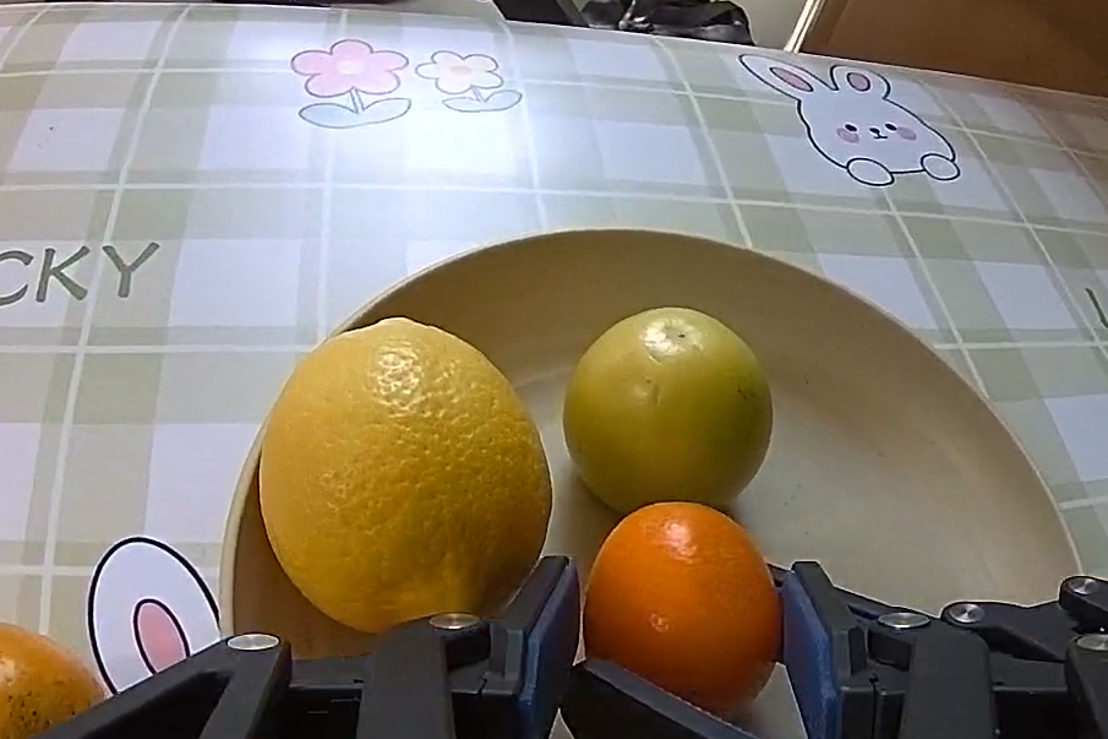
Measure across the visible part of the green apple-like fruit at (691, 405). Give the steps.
Physical size ≈ 4.3 cm
Endpoints: (564, 419), (770, 398)
Size in the image = sqrt((770 - 564)^2 + (419 - 398)^2) = 207 px
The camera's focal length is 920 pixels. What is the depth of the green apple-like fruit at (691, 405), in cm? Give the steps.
Distance from the camera = focal length * physical size / size in the image = 920 * 4.3 / 207 = 19.1 cm
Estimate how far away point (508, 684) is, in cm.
10.0
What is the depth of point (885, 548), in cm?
22.0
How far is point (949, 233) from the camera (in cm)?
31.8
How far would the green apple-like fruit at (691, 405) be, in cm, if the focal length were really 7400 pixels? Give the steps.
Distance from the camera = focal length * physical size / size in the image = 7400 * 4.3 / 207 = 153.7 cm
